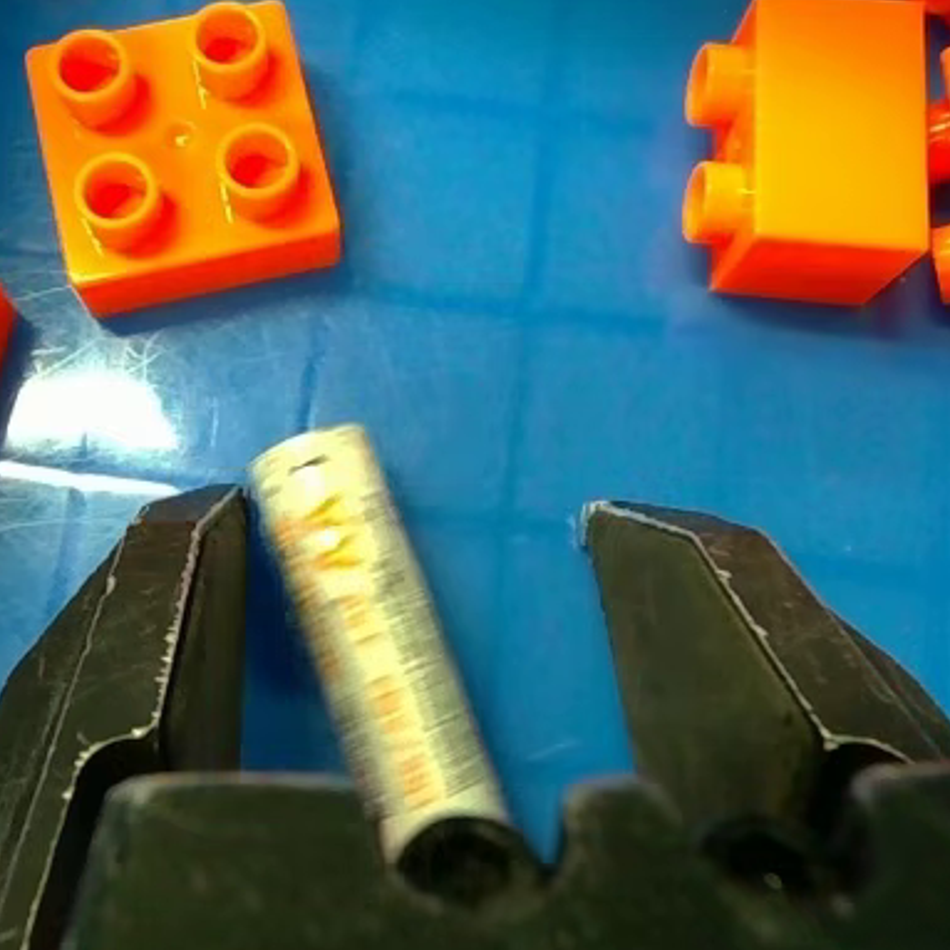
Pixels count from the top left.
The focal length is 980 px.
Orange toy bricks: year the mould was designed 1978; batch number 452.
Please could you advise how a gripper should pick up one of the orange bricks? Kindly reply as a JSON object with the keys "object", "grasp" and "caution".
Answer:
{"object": "orange toy brick", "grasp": "close the fingers on two opposite flat sides", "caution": "avoid gripping by the round studs, and squeeze only firmly enough to stop it slipping"}
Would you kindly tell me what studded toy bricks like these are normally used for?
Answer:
They are normally clicked together to build toy models and structures.
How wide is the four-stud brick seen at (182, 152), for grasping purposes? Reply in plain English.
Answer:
3.1 cm wide.
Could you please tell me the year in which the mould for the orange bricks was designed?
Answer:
The year 1978.
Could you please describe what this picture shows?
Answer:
A dark two-fingered gripper is open around a shiny, pale cylindrical object on a glossy blue surface, with several orange studded toy bricks lying nearby.
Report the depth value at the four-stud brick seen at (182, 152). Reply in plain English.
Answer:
That's 11.1 cm.
